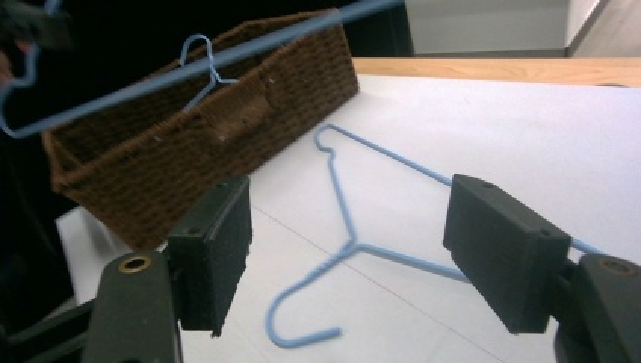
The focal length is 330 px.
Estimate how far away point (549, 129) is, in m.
0.305
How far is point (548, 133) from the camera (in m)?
0.301
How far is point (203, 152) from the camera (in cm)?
37.4
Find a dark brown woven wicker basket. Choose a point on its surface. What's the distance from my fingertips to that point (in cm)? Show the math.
Where the fingertips would meet: at (345, 200), depth: about 11.2 cm
Dark brown woven wicker basket: at (141, 155), depth: about 33.2 cm
Forward = object depth - fingertip depth = 33.2 - 11.2 = 22.0 cm
Right of the fingertips: about -19.0 cm
Down from the fingertips: about -3.3 cm
Straight-line distance = sqrt(forward^2 + right^2 + down^2) = sqrt(22.0^2 + (-19.0)^2 + (-3.3)^2) = 29.3 cm
